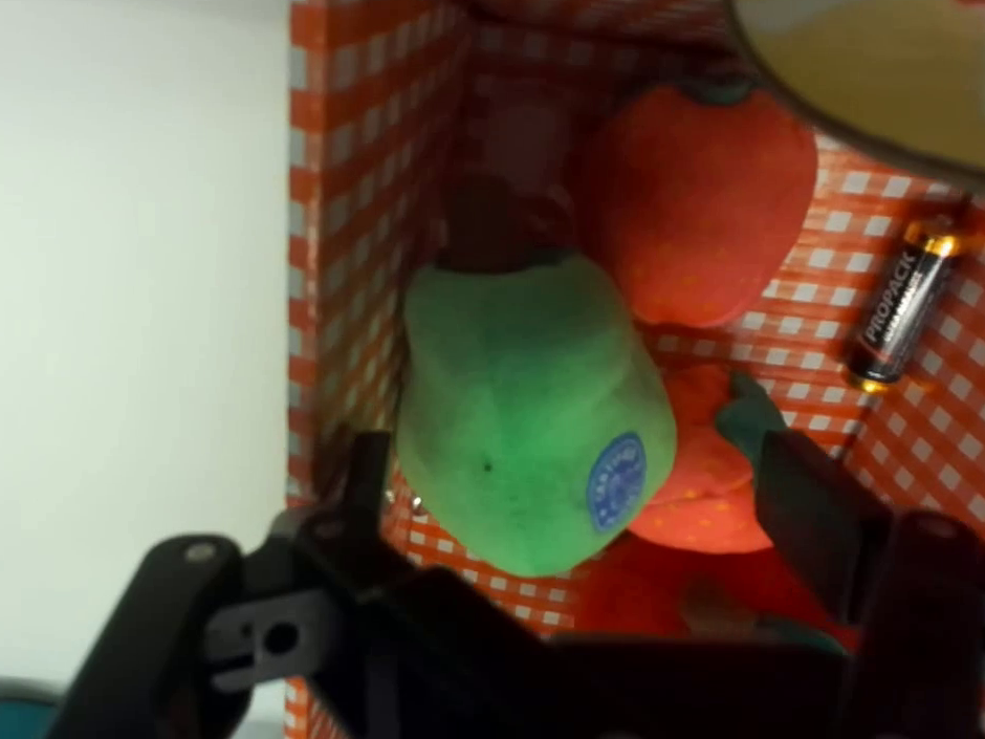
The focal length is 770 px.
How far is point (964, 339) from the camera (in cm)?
19.4
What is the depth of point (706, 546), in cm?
20.0
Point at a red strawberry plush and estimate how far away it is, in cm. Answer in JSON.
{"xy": [702, 515], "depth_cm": 19.1}
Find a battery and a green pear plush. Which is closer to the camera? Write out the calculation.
Battery: pixel (905, 304), depth ≈ 19.9 cm
Green pear plush: pixel (534, 424), depth ≈ 14.9 cm
Comparison: 14.9 < 19.9
Closer: green pear plush
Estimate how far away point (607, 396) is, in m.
0.153
